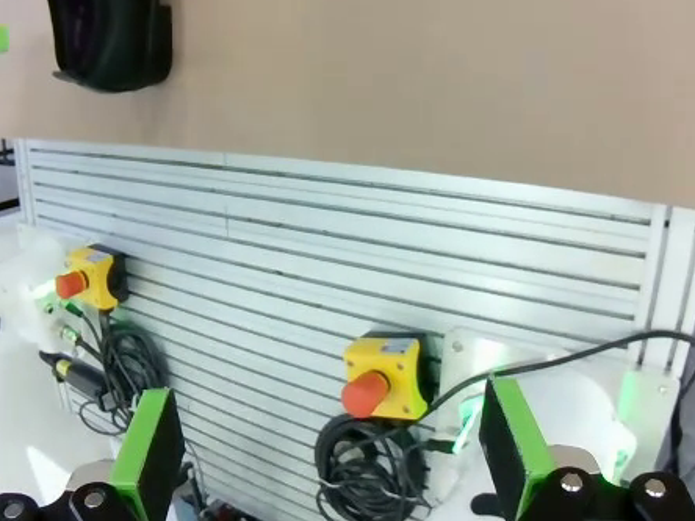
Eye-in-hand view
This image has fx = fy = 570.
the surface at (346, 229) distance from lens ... 61.0 cm
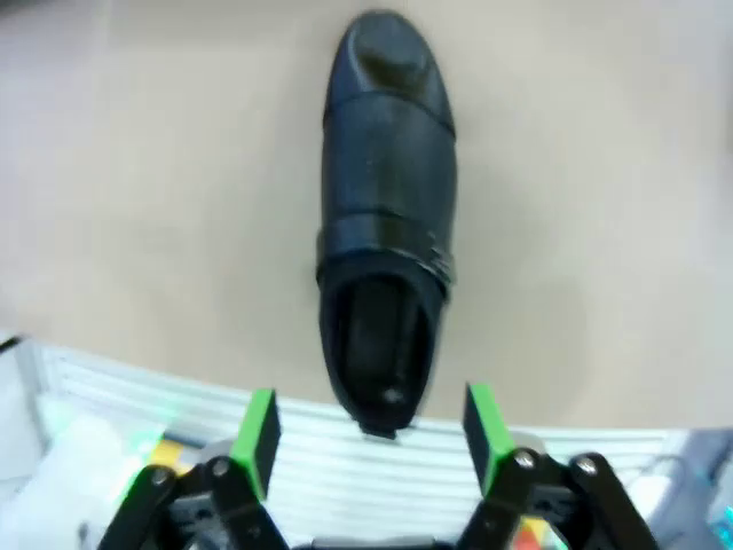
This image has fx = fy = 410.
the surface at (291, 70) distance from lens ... 26.7 cm
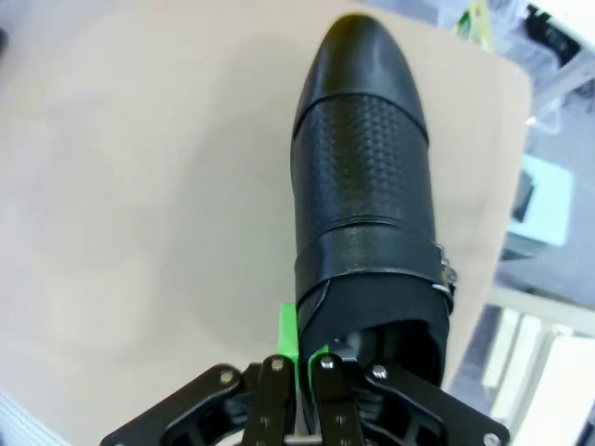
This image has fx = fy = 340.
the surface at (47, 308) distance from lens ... 30.0 cm
